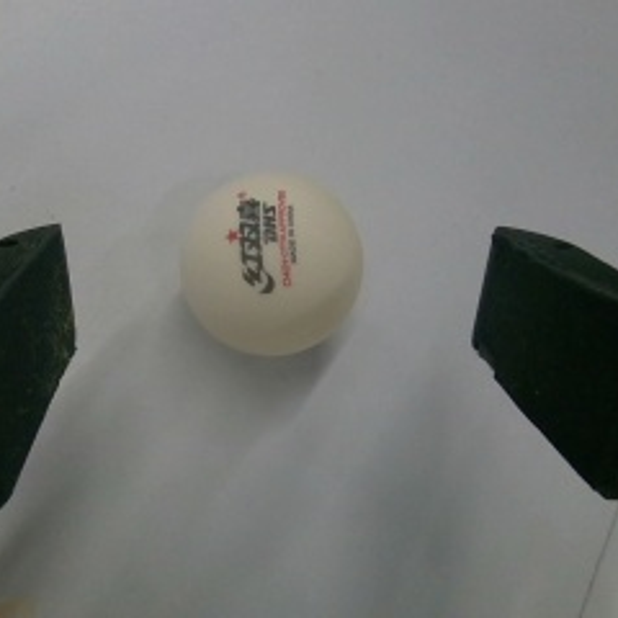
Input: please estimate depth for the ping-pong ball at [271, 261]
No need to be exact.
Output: approx. 4 in
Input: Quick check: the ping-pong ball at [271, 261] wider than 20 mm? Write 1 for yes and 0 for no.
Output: 1
